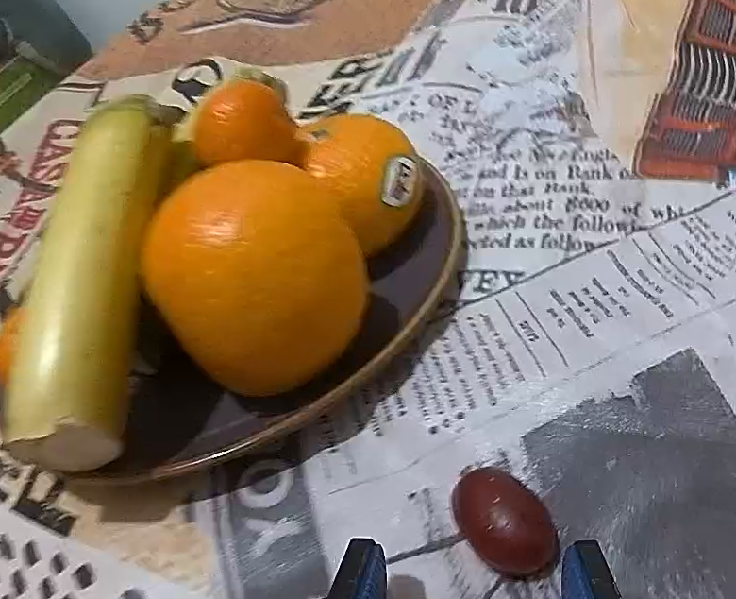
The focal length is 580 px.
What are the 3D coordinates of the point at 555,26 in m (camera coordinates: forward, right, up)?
(0.305, 0.100, 0.165)

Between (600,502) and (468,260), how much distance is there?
3.81 inches

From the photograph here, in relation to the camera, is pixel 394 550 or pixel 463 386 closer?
pixel 394 550

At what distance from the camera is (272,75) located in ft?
1.287

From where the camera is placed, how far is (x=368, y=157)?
190mm

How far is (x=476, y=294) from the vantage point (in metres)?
0.184

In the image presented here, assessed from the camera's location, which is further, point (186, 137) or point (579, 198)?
point (579, 198)

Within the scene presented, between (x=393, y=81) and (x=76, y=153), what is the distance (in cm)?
19.8

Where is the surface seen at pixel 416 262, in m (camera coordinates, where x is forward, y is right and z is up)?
(0.191, 0.016, 0.012)

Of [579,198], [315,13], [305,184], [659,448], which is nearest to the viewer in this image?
[659,448]

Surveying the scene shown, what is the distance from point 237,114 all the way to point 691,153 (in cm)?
17.2

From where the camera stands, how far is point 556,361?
0.156m

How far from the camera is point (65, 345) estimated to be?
0.132 meters

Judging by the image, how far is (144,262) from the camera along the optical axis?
0.151m

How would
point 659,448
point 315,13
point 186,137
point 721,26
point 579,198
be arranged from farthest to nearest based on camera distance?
point 315,13 → point 721,26 → point 579,198 → point 186,137 → point 659,448

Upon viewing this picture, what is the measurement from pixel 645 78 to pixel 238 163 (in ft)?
0.679

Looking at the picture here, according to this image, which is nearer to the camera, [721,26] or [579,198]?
[579,198]

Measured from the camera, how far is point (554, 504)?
12.9cm

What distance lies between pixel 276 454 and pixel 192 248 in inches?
2.41

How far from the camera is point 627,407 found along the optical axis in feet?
0.456

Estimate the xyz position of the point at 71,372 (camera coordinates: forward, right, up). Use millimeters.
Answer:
(129, -73, -14)

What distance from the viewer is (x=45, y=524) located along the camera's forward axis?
0.560 ft

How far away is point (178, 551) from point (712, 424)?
5.79 inches
